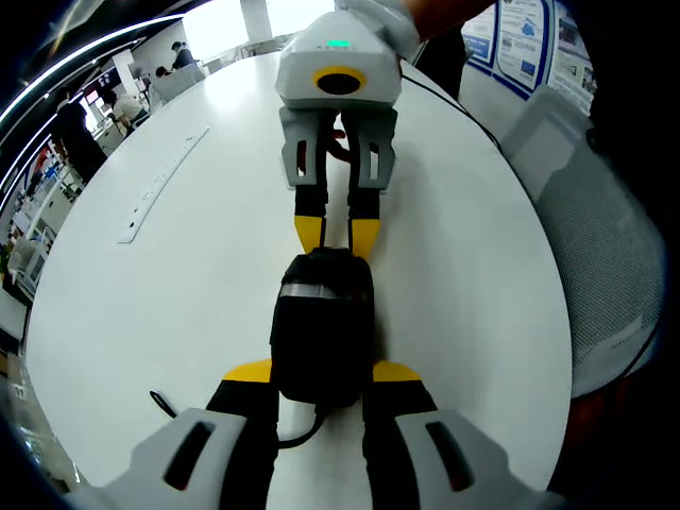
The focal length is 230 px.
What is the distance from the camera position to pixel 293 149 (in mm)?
150

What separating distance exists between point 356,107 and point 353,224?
8.9 cm

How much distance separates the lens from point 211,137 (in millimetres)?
345

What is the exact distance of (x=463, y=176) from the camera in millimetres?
244

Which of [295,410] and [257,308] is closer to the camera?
[295,410]

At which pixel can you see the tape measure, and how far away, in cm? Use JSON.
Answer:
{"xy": [324, 312], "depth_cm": 8.4}

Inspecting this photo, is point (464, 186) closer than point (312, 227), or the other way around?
point (312, 227)

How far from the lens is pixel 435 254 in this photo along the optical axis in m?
0.189

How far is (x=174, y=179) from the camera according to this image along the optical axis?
0.937ft

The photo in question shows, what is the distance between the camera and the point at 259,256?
19.9 cm

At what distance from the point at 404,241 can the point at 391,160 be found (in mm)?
78

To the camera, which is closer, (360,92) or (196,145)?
(360,92)

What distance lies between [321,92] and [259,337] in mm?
176

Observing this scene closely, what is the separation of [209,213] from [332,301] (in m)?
0.216

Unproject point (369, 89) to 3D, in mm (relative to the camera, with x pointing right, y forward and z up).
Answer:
(24, 103, 98)

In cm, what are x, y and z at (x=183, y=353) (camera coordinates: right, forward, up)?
(-12.8, 15.3, -8.4)

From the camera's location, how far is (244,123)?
0.357 m

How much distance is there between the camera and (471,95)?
5.229ft
